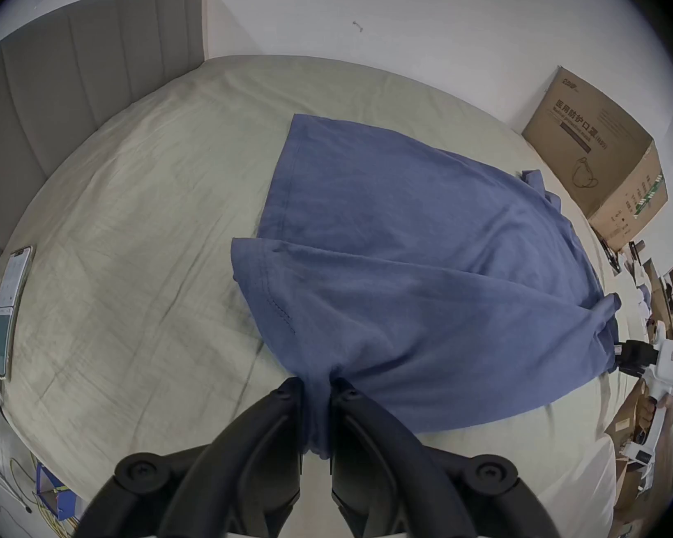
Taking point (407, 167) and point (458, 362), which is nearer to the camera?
point (458, 362)

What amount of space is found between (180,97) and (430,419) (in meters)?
0.63

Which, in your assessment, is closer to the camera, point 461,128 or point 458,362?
point 458,362

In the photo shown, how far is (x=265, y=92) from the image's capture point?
349 mm

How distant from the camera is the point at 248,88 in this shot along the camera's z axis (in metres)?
0.36

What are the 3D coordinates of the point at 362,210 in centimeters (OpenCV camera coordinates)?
(2.5, -5.5, 21.7)

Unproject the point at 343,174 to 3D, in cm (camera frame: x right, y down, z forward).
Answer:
(0.8, -10.3, 24.1)

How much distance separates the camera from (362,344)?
0.14 meters

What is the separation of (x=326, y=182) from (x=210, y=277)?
5.77 inches

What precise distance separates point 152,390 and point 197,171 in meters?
0.21

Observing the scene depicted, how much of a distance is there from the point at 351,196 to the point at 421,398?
0.614ft

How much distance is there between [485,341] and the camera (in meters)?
0.17

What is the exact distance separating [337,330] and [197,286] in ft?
0.34

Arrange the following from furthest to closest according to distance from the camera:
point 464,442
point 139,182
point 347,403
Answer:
point 139,182, point 464,442, point 347,403

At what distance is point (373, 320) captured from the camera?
16.0 cm

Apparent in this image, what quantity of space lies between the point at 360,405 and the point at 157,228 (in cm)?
20.8

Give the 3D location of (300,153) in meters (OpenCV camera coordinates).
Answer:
(-0.039, -0.135, 0.248)

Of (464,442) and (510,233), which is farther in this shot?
(510,233)

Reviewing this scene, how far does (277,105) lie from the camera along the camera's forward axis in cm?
32.0

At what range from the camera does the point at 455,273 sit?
0.19m

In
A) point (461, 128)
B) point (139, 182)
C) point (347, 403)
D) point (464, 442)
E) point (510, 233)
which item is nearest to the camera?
point (347, 403)

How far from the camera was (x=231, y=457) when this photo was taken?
46mm

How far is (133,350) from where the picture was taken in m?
0.11
